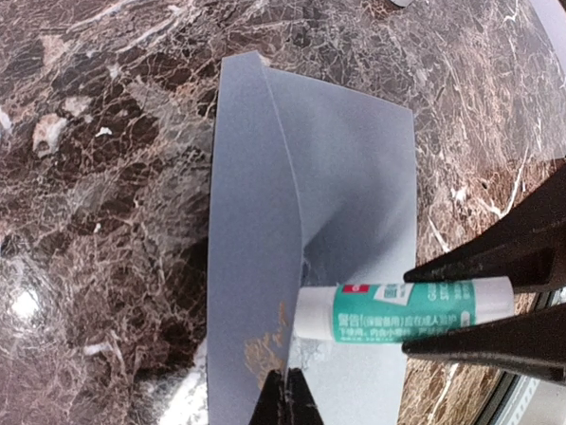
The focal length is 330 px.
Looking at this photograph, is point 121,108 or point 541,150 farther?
point 541,150

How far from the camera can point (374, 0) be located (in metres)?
0.169

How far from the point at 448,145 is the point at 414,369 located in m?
0.141

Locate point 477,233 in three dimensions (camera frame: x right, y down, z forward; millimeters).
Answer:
(135, 15, 199)

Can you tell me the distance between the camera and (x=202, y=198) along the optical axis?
0.122 meters

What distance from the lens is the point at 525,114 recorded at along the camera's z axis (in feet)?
0.839

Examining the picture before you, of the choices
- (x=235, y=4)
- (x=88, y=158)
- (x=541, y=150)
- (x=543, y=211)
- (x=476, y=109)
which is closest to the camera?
(x=543, y=211)

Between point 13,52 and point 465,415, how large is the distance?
357 millimetres

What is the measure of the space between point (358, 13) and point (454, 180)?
0.119 meters

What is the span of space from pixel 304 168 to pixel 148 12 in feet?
0.322

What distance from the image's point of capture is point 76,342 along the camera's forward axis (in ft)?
0.321

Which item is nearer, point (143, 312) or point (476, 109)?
point (143, 312)

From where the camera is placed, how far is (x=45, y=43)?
94mm

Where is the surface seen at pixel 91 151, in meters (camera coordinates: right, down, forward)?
(-0.070, -0.022, 0.104)

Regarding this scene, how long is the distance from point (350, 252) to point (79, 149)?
0.406 feet

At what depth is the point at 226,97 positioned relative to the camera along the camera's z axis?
0.125m

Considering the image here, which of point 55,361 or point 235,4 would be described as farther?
point 235,4

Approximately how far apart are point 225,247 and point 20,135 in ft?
0.298

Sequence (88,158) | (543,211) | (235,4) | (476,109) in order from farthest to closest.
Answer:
(476,109)
(235,4)
(88,158)
(543,211)

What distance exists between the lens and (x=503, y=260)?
90mm

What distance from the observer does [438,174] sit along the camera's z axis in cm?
18.1

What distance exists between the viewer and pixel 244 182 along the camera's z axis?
0.389 ft

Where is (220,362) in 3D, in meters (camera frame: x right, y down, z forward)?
(-0.024, 0.058, 0.115)
